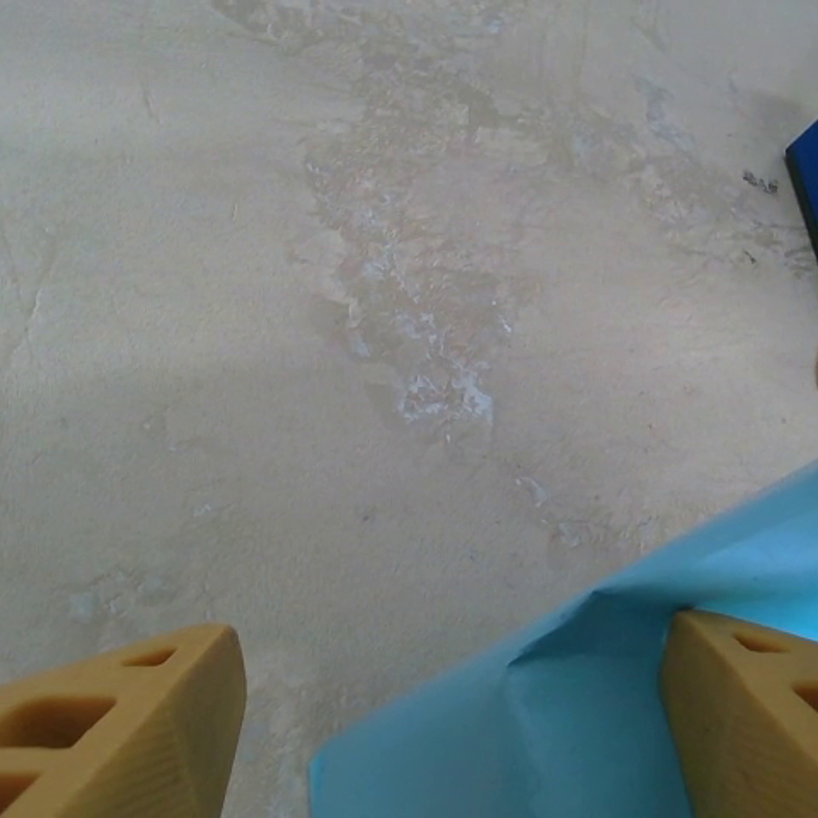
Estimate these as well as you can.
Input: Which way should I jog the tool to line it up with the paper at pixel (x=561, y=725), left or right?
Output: right
